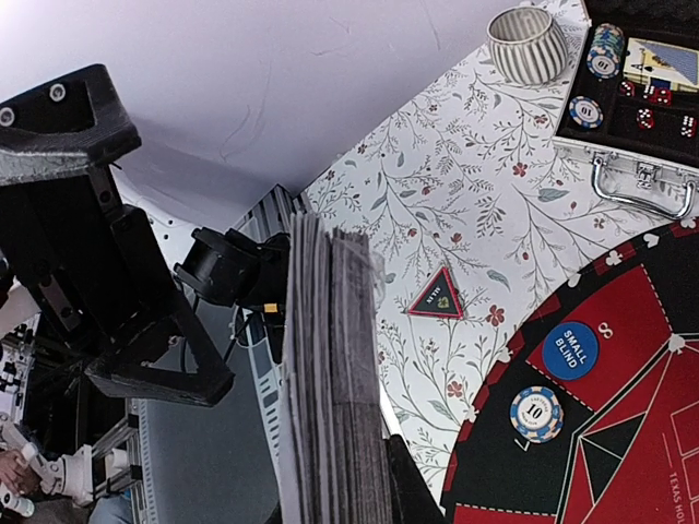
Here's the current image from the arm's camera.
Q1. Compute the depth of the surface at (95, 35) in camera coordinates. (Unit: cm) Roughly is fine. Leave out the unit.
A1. 37

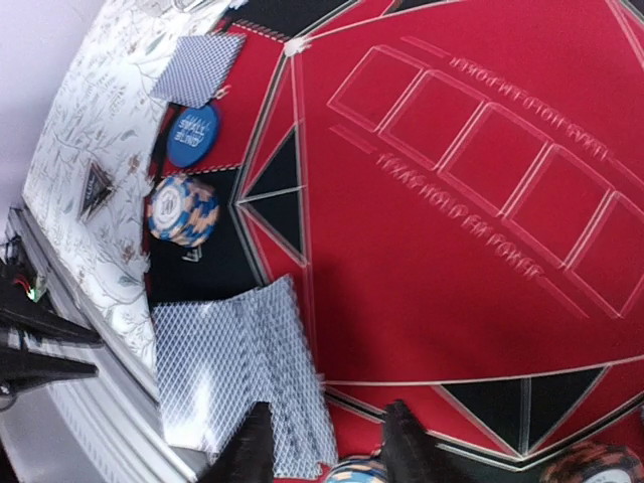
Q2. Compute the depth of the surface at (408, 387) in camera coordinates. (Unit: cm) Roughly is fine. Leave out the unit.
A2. 15

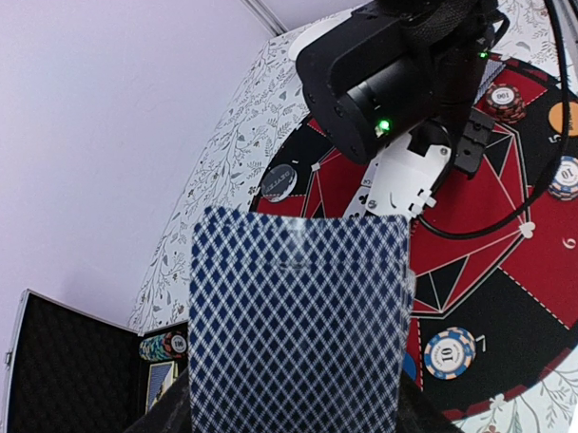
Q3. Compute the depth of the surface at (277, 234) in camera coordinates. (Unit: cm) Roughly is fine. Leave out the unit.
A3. 7

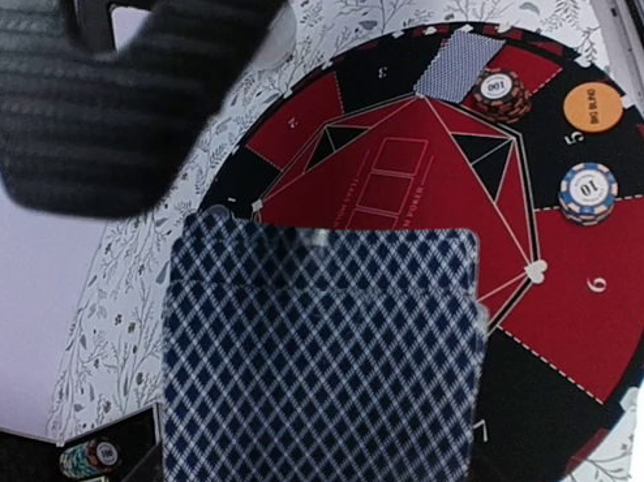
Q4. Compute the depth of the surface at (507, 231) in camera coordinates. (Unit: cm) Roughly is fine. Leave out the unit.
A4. 30

